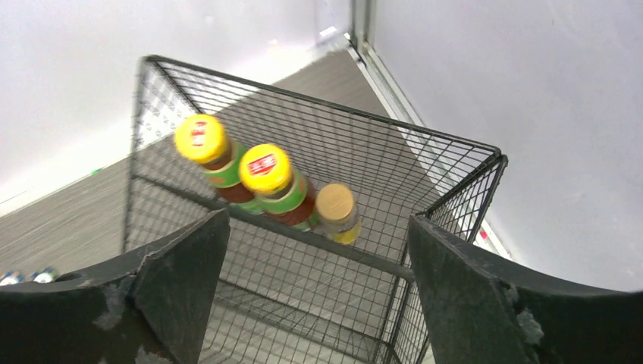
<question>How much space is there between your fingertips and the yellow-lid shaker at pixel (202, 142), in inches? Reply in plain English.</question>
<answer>The separation between the fingertips and the yellow-lid shaker at pixel (202, 142) measures 4.6 inches.</answer>
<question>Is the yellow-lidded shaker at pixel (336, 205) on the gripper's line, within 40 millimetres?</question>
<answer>no</answer>
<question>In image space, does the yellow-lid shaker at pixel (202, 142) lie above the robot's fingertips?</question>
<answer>Yes.</answer>
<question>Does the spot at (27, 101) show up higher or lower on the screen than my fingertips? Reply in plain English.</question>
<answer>In the image, the spot at (27, 101) appears higher than the fingertips.</answer>
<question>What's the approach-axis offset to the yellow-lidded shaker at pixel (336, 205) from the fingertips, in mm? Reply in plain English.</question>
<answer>Along the tool axis, the yellow-lidded shaker at pixel (336, 205) sits beyond the tool tip by 61 millimetres.</answer>
